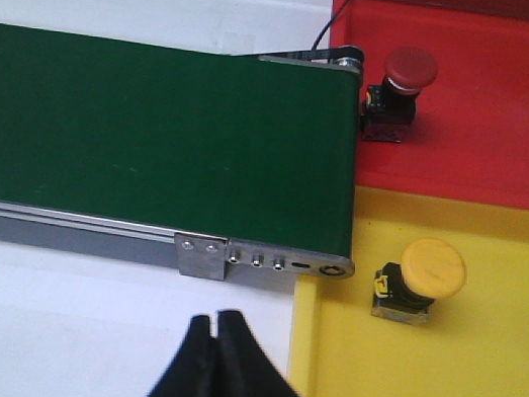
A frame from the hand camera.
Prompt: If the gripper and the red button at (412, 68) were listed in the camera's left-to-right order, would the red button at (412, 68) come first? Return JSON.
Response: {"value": "no"}

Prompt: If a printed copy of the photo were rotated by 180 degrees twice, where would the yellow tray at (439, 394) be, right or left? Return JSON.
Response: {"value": "right"}

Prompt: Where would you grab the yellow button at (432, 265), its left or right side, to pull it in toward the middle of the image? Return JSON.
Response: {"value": "left"}

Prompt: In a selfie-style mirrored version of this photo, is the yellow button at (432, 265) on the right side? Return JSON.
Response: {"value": "no"}

